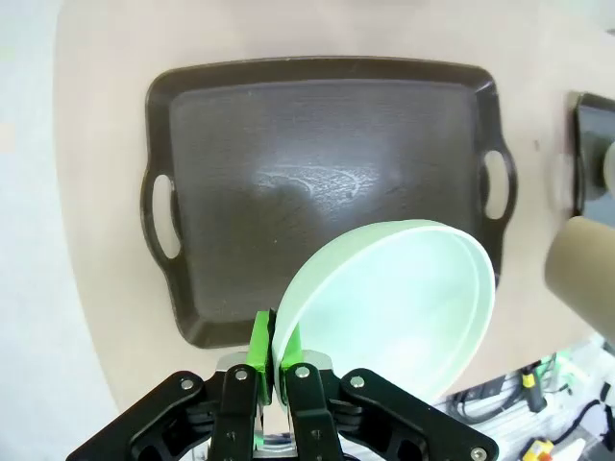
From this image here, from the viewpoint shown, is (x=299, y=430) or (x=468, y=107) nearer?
(x=299, y=430)

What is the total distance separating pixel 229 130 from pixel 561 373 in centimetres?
93.6

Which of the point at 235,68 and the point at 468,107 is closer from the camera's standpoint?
the point at 235,68

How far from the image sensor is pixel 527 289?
0.44 meters

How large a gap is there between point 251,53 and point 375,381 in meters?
0.34

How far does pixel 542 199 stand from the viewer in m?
0.42

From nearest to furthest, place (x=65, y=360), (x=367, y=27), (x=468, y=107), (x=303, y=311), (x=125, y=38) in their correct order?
(x=303, y=311), (x=125, y=38), (x=367, y=27), (x=468, y=107), (x=65, y=360)

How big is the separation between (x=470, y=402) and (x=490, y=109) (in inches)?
23.81

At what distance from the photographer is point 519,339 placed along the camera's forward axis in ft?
1.51

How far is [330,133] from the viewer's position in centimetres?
35.4

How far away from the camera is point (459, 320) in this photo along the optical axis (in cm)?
17.5

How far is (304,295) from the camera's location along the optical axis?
127mm

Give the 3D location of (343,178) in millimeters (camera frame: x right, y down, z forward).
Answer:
(46, -63, 365)

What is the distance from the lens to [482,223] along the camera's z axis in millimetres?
404

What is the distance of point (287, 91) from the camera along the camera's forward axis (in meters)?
0.34

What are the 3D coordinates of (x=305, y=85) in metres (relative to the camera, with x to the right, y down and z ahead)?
(0.005, -0.158, 0.340)

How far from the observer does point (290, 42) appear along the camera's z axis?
0.33 metres

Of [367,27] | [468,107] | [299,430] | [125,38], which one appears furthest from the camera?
[468,107]

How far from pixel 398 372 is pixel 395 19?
37.1cm

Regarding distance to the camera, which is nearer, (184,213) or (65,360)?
(184,213)

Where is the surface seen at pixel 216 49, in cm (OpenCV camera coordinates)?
(-8.7, -19.7, 32.2)

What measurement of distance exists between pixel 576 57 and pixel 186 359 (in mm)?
739
